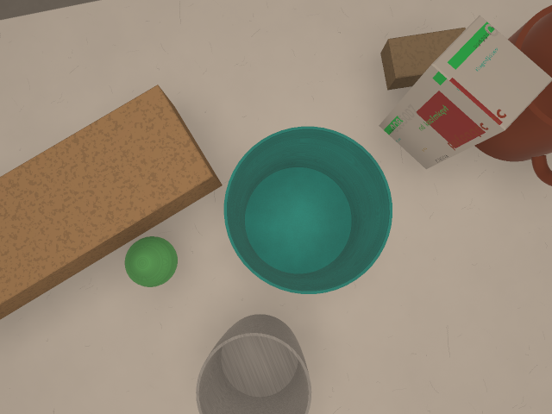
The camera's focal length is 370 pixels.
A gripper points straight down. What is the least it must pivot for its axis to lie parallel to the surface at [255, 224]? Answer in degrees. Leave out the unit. 90
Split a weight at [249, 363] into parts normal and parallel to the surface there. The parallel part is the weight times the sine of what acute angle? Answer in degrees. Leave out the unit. 0
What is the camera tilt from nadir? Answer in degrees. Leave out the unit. 5
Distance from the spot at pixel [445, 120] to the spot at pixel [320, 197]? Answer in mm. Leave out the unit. 111
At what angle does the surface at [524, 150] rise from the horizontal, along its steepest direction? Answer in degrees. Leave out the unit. 90
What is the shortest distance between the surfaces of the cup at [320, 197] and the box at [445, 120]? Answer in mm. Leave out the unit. 62
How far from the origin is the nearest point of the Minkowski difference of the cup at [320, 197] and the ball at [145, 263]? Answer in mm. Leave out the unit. 56
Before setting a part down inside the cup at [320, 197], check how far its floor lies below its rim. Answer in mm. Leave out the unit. 104
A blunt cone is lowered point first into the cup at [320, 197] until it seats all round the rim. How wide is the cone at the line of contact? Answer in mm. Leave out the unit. 90
